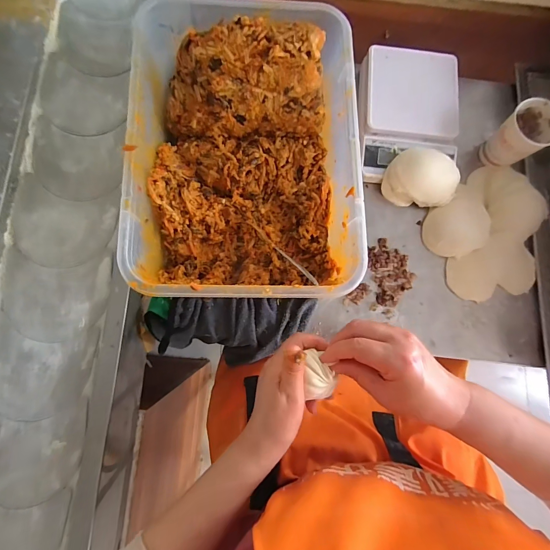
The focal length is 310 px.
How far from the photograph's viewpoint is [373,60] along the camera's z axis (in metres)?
0.500

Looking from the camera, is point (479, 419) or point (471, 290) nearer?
point (479, 419)

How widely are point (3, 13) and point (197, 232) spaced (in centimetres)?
44.0

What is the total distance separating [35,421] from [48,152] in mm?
368

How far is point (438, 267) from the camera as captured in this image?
48.9 centimetres

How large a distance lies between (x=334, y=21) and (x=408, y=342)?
1.351 feet

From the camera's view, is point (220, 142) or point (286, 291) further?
point (220, 142)

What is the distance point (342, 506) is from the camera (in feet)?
0.807

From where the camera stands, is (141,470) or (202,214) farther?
(141,470)

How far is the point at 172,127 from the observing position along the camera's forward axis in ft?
1.425

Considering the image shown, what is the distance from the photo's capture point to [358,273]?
1.140ft

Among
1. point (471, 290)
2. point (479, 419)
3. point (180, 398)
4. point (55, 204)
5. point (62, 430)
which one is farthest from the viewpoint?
point (180, 398)

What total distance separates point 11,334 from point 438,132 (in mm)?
684

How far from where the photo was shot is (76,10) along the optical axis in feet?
1.561

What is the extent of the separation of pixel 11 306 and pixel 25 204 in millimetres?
143

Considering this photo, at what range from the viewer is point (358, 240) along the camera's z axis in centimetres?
35.7

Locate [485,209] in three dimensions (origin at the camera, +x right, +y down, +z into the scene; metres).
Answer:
(0.332, -0.103, 0.495)

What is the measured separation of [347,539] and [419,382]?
0.437 ft

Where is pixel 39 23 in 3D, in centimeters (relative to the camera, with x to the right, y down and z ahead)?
(-35.4, -37.7, 46.2)

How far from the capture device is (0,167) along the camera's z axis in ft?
1.360

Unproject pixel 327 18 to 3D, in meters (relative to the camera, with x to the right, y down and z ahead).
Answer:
(0.068, -0.335, 0.409)

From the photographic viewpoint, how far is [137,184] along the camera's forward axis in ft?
1.167

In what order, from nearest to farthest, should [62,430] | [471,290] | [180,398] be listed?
[62,430] → [471,290] → [180,398]
